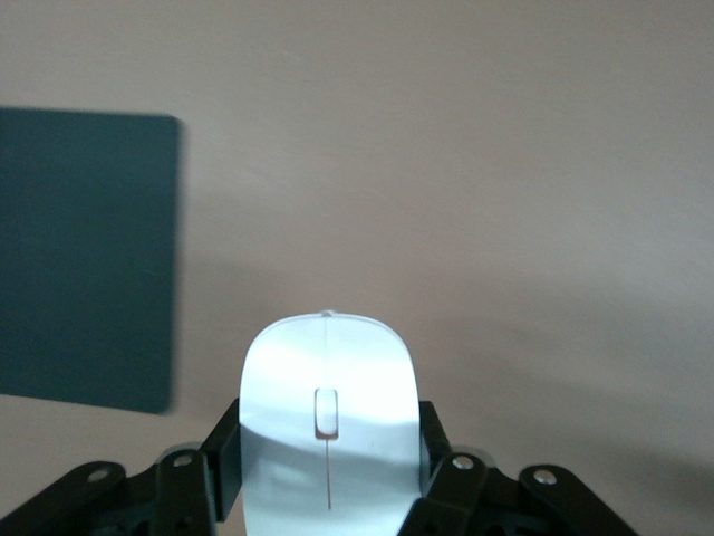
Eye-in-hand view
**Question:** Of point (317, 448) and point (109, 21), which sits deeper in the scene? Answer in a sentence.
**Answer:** Of point (317, 448) and point (109, 21), the more distant from the viewpoint is point (109, 21).

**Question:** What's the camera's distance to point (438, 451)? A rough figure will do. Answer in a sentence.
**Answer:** Point (438, 451) has a depth from the camera of 12 centimeters.

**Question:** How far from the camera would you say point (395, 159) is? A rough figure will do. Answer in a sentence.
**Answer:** The z-distance from the camera to point (395, 159) is 27 centimeters.

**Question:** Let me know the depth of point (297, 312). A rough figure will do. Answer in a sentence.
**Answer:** The z-distance from the camera to point (297, 312) is 29 centimeters.

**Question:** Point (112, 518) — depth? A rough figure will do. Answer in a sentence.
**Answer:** The camera sees point (112, 518) at a depth of 10 centimeters.

